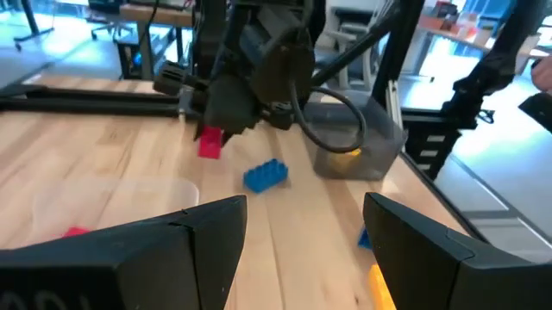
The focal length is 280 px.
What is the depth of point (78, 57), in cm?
292.4
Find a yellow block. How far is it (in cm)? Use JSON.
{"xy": [378, 291], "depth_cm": 27.9}
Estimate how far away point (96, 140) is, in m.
0.458
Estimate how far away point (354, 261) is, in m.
0.324
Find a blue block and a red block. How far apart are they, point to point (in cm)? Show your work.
Blue block: at (267, 175), depth ≈ 41.2 cm
Red block: at (211, 136), depth ≈ 40.1 cm
Difference across the image ≈ 9.8 cm
Depth difference = 41.2 - 40.1 = 1.1 cm
Distance = sqrt(difference across the image^2 + depth difference^2) = sqrt(9.8^2 + 1.1^2) = 9.9 cm
